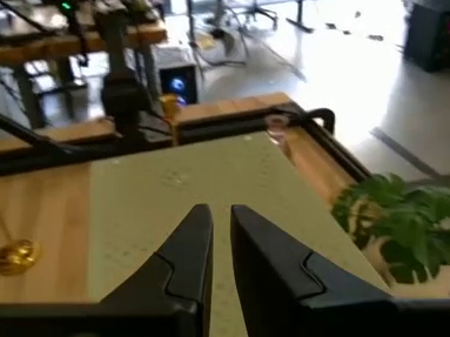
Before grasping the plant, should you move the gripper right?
Yes.
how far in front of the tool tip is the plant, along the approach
24.3 cm more.
